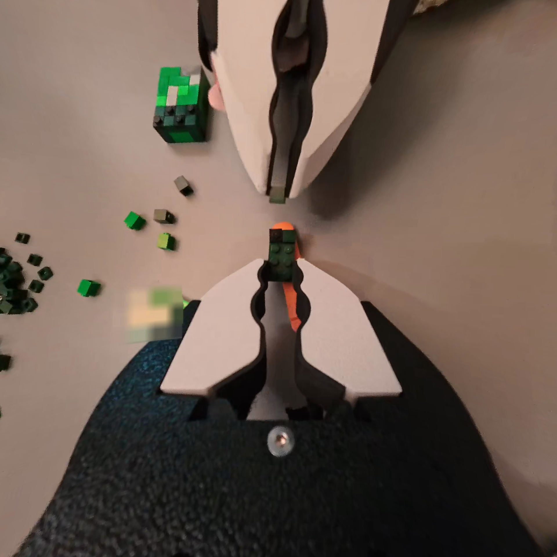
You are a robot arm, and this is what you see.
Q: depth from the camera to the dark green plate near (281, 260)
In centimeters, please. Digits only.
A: 14.3
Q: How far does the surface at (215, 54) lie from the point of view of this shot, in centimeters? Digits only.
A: 9.0
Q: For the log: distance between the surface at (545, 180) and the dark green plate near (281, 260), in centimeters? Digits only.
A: 16.9
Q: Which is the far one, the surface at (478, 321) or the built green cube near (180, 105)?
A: built green cube near (180, 105)
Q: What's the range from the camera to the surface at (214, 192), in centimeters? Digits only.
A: 17.1
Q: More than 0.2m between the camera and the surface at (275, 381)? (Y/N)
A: N
